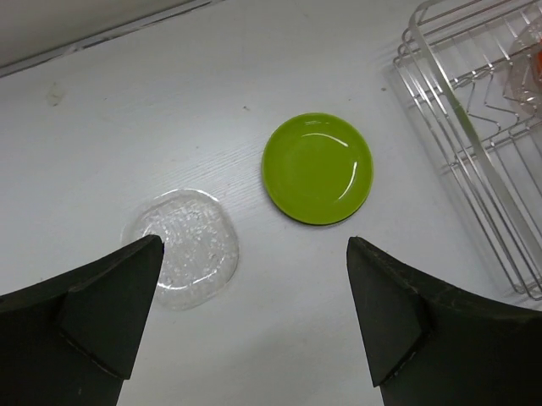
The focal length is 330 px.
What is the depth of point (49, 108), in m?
0.45
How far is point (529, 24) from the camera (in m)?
0.52
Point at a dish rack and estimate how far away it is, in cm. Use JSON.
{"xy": [466, 63], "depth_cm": 50.1}
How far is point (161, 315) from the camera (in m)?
0.43
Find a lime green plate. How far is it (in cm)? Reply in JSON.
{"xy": [317, 165], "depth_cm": 45.8}
